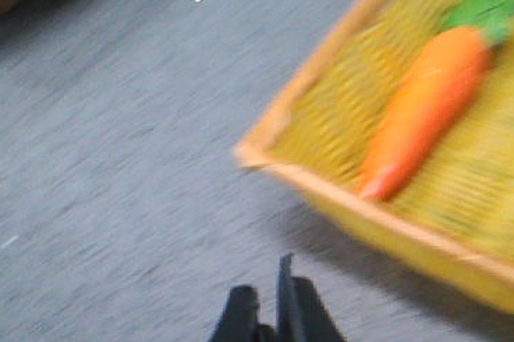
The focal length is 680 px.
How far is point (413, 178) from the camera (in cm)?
38.1
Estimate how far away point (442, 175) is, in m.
0.38
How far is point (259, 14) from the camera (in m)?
0.50
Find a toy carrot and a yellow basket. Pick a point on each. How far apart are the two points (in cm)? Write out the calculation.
Toy carrot: at (442, 81), depth ≈ 38.9 cm
Yellow basket: at (504, 203), depth ≈ 36.9 cm
Difference across the image ≈ 7.3 cm
Depth difference = 38.9 - 36.9 = 2.0 cm
Straight-line distance = √(difference across the image² + depth difference²) = √(7.3² + 2.0²) = 7.6 cm
